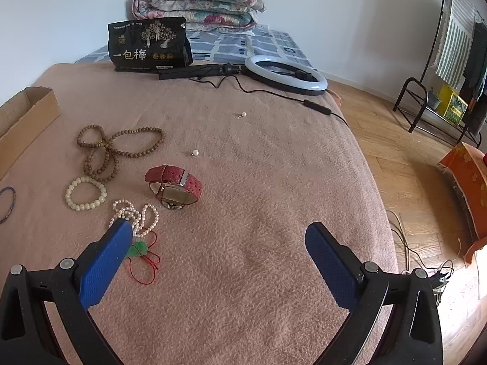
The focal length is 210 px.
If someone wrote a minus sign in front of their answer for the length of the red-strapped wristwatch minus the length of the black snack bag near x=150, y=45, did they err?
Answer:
No.
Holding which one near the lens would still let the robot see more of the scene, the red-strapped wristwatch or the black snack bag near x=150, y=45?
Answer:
The red-strapped wristwatch.
